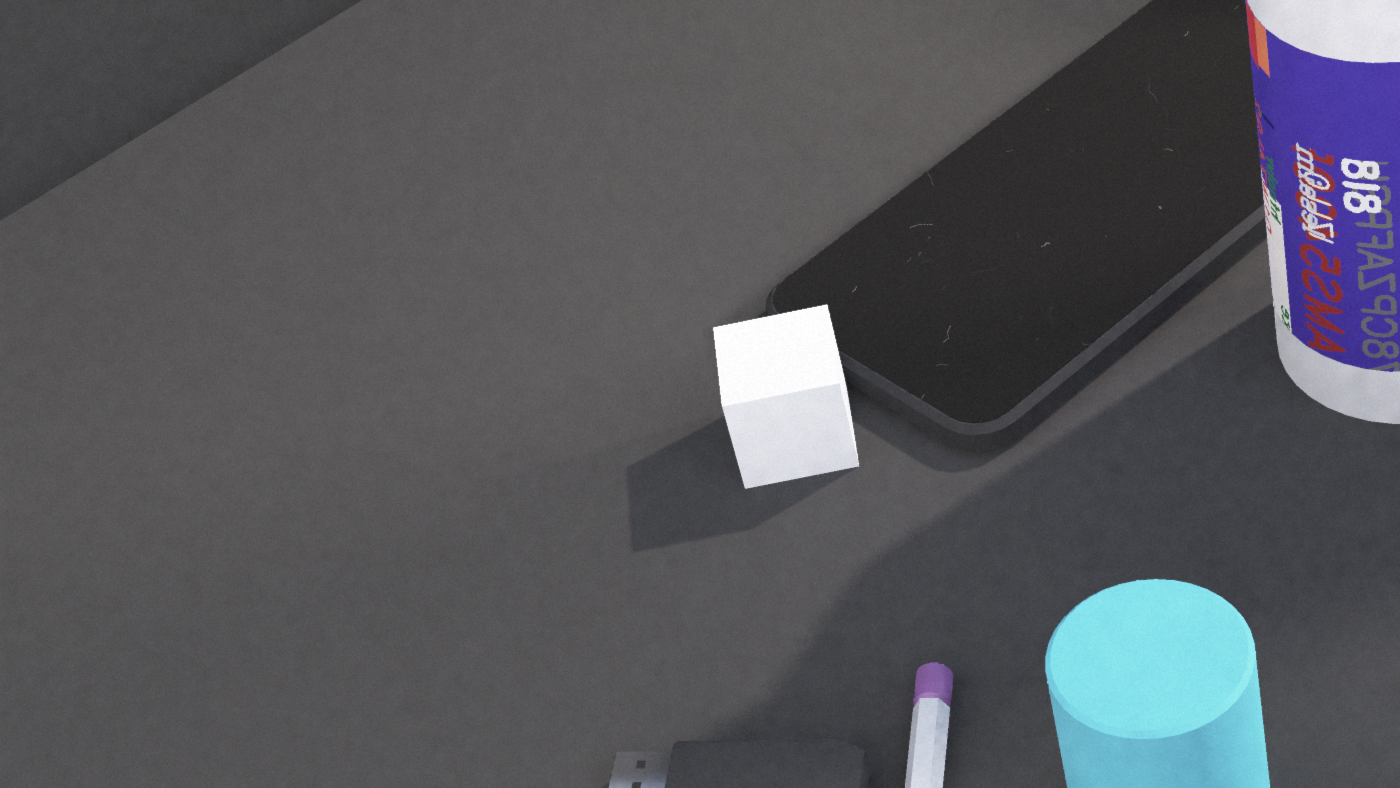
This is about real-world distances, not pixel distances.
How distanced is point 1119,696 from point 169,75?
44.0 cm

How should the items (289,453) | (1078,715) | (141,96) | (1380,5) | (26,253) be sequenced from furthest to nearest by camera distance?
(141,96) > (26,253) > (289,453) > (1380,5) > (1078,715)

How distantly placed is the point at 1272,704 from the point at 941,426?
0.327 feet

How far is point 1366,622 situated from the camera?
21.41 inches

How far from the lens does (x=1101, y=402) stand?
60.1cm

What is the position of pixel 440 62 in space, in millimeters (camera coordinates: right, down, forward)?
(-68, -87, 742)

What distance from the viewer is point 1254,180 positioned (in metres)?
0.630

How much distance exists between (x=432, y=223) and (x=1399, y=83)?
262 mm

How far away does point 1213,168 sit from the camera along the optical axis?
0.636 m

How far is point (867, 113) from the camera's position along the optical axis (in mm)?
689

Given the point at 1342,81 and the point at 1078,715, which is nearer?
the point at 1078,715

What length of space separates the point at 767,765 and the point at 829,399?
0.087m

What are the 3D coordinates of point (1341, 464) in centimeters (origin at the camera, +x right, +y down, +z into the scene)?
(13.1, 1.4, 57.5)

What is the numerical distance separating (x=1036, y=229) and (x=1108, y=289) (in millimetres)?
27

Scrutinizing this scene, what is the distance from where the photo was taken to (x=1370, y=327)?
1.847 feet

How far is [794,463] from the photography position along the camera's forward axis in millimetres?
601

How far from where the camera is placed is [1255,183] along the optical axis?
0.629m

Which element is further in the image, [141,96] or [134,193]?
[141,96]

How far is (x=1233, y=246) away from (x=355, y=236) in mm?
216

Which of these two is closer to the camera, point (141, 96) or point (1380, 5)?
point (1380, 5)

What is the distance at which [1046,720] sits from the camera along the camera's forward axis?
1.781ft

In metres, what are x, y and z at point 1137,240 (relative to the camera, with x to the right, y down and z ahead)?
(0.097, -0.034, 0.624)

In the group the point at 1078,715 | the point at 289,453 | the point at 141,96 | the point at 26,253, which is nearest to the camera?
the point at 1078,715
